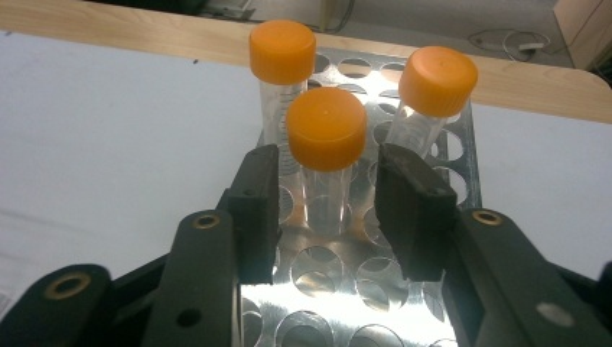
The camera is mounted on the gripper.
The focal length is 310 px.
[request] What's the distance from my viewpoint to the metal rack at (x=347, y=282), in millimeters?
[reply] 111 mm
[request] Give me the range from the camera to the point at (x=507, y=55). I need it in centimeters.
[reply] 145.6 cm
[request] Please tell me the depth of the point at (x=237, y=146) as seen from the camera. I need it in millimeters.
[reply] 238 mm
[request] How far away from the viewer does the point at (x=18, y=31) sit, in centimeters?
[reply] 34.7 cm
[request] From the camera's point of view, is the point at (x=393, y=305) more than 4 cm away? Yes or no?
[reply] yes
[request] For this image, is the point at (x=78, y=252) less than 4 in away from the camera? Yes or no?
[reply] no
